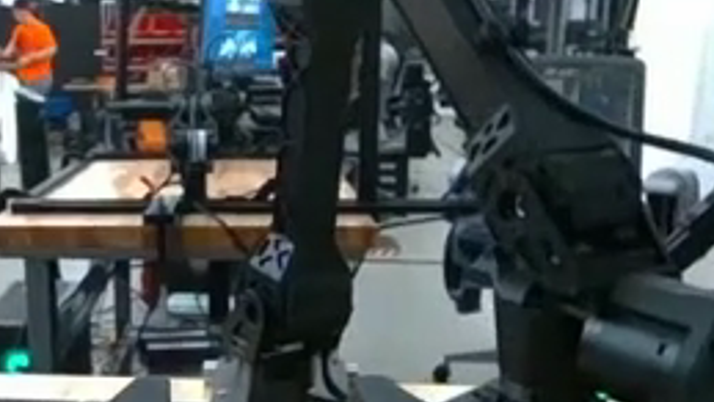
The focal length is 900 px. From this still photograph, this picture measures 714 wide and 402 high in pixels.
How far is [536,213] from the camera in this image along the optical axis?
1.586ft

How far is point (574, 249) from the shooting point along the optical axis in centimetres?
47.6

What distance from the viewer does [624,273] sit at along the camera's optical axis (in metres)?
0.483

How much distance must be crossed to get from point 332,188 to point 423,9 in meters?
0.175

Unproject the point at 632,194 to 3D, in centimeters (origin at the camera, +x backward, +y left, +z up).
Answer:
(-50.7, -14.1, 0.2)

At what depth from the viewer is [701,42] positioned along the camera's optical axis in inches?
200.54

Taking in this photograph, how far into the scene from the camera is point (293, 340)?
0.711 meters

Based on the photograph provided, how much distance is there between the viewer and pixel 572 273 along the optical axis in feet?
1.557

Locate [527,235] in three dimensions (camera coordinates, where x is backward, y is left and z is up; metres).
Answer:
(-0.489, -0.086, -0.019)

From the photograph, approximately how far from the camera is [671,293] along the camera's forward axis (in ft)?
1.506

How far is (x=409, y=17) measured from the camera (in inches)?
22.04

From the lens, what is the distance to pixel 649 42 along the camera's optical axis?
5219 mm

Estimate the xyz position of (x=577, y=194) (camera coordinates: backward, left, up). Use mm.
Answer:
(-485, -109, 2)

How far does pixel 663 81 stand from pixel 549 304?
494.1cm
